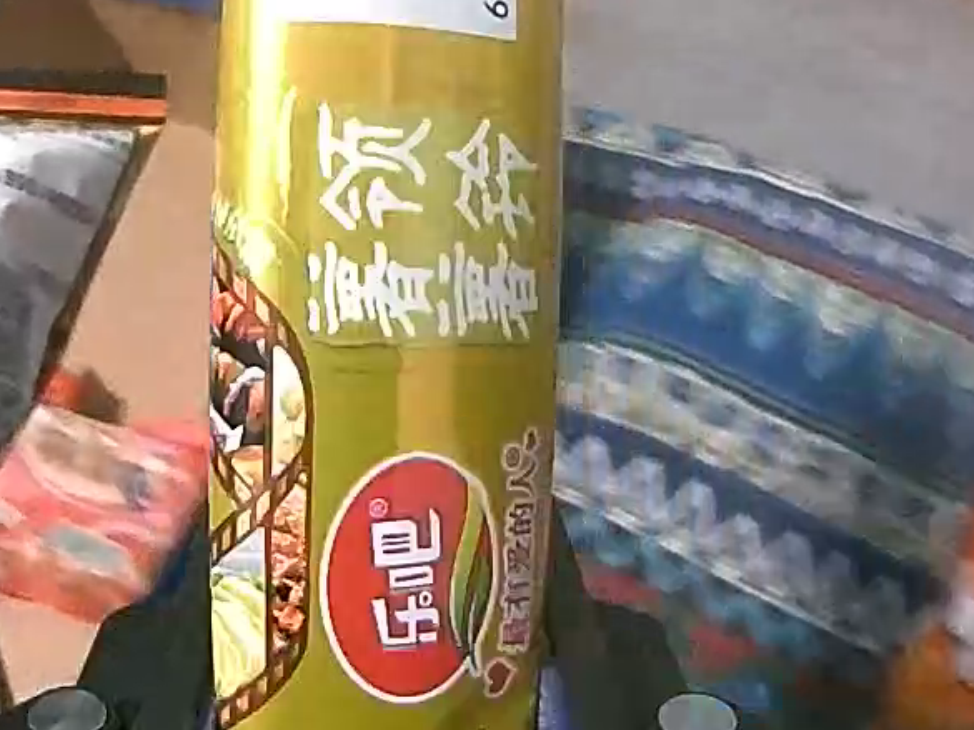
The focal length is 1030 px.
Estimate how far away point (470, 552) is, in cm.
8.5
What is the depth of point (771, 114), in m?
0.833
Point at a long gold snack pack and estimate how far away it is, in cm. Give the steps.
Location: (388, 222)
Opposite edges: (215, 419), (553, 424)
Apparent size = √((553 − 215)² + (424 − 419)²) = 338 px
Real size ≈ 3.0 cm
Depth = focal length × real size ÷ apparent size = 1030 × 3.0 ÷ 338 = 9.1 cm
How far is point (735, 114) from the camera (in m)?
0.845
